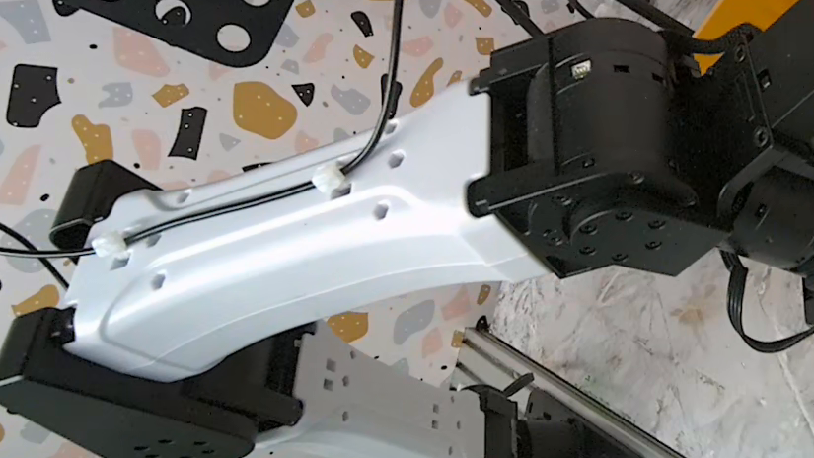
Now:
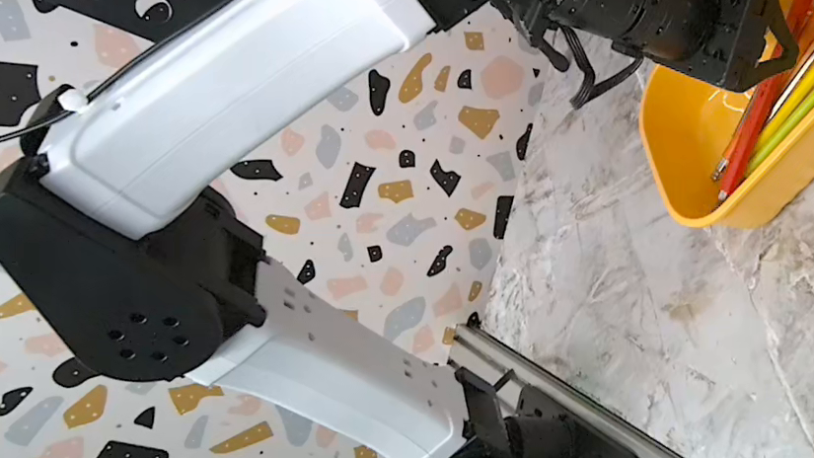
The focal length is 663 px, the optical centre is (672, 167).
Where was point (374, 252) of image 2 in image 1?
hidden
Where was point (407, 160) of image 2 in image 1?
hidden
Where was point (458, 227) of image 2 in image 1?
hidden
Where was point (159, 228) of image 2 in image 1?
moved
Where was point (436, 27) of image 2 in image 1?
moved
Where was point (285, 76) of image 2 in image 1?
moved
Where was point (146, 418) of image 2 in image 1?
hidden
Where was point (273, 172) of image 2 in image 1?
hidden
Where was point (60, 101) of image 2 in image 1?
moved
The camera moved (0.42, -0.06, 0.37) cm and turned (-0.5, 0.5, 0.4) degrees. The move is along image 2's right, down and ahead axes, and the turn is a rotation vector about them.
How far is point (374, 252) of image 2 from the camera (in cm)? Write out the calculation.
In image 1: hidden, so can't triangulate
Depth ≈ 80.6 cm
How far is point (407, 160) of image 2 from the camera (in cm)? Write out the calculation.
In image 1: hidden, so can't triangulate
Depth ≈ 82.0 cm
